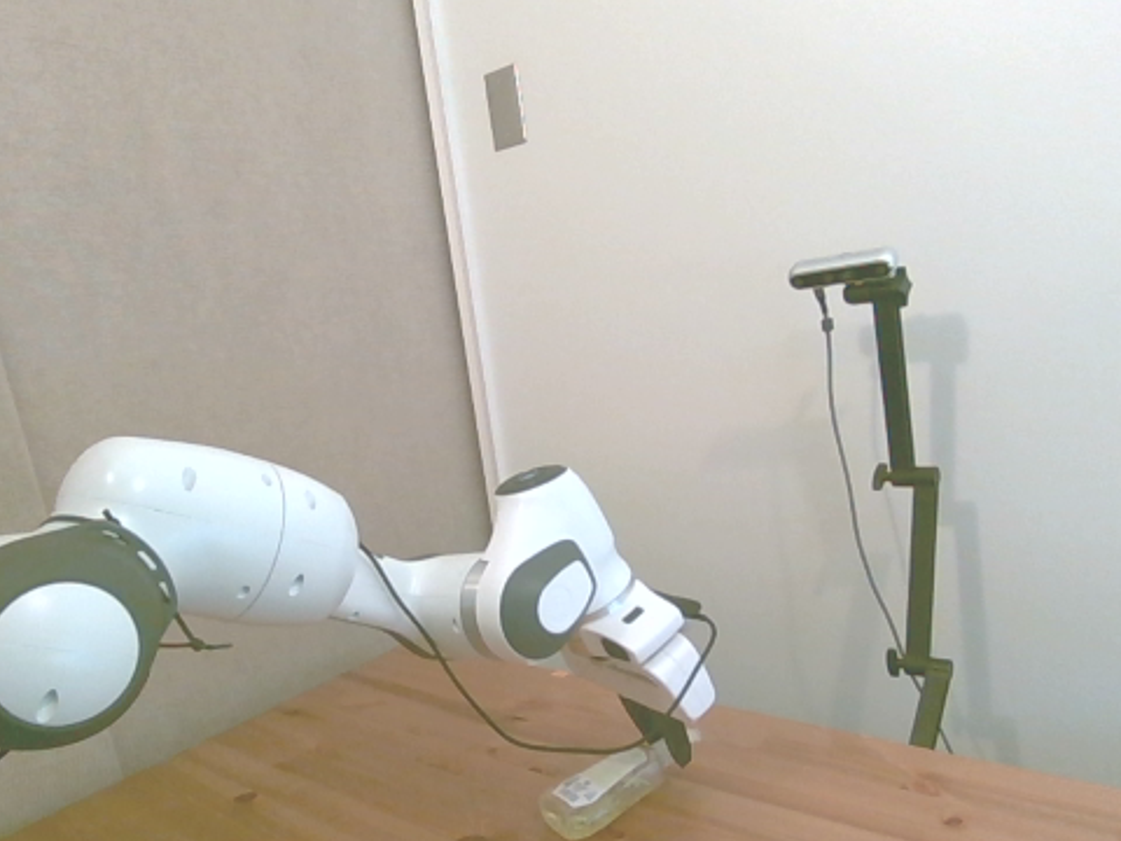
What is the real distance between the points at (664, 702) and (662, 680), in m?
0.047
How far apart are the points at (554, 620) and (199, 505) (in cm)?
31.1
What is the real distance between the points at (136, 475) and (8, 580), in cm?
10.9
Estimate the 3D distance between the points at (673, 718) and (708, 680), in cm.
9.6
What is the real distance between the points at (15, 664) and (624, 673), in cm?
56.1
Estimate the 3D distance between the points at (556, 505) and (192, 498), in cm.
33.0
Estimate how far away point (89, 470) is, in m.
0.516
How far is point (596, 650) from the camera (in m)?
0.837
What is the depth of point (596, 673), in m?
0.935
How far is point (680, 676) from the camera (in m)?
0.807
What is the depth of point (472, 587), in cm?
75.7
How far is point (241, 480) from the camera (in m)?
0.557
